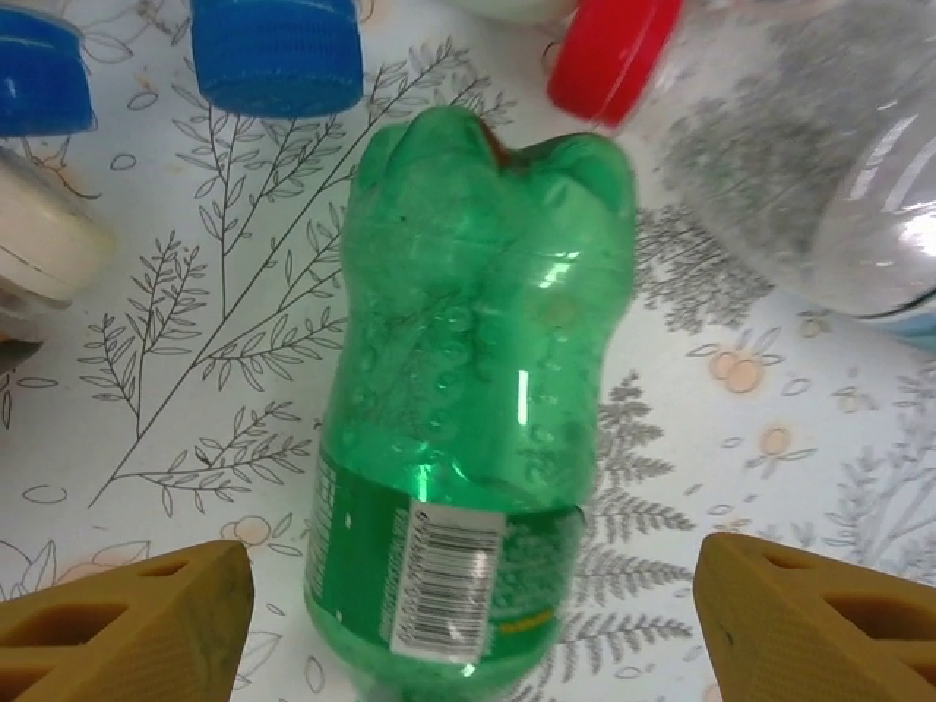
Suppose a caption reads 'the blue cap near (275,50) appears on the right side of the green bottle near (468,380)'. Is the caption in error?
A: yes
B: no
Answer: A: yes
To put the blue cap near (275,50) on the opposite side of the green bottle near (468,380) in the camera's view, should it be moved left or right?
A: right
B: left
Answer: A: right
